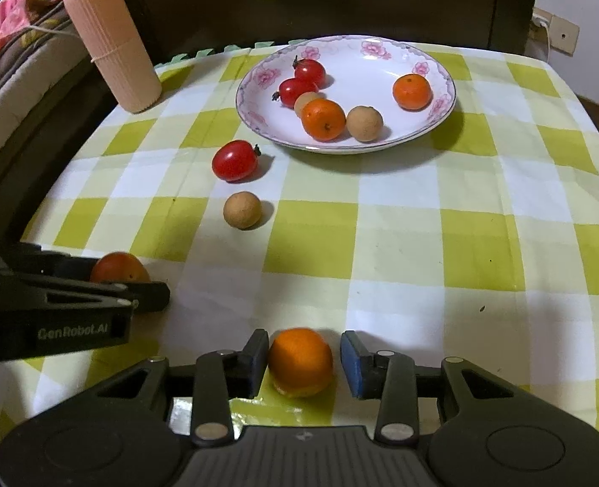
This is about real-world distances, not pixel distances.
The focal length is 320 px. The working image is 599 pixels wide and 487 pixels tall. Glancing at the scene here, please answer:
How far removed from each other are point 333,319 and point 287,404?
0.177ft

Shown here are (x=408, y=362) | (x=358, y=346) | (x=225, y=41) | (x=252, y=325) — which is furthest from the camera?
(x=225, y=41)

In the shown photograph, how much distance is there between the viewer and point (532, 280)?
6.26 inches

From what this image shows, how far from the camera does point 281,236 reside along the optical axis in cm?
20.8

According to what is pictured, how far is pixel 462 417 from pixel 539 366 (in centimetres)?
13.3

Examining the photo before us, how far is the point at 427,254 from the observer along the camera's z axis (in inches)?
7.21

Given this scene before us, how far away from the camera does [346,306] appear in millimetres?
176

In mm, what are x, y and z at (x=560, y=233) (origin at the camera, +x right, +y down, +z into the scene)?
(186, -11, 168)

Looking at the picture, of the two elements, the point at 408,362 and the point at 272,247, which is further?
the point at 272,247

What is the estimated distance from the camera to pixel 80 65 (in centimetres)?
31.2

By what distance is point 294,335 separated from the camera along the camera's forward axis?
129 mm

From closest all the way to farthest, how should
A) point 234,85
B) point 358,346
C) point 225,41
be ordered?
point 358,346 → point 234,85 → point 225,41

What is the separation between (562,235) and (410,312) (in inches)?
5.24

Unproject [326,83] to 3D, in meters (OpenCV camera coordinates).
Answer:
(0.025, -0.155, 0.277)

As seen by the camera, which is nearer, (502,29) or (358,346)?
(358,346)

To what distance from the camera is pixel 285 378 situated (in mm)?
121

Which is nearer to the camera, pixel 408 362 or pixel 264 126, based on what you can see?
pixel 408 362

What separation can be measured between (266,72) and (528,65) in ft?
1.006

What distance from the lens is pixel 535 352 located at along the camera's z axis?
0.451 feet

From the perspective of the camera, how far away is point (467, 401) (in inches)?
2.38

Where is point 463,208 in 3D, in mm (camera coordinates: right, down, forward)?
(111, -25, 194)

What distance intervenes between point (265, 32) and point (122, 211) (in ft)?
0.954

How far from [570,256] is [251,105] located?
27.4cm
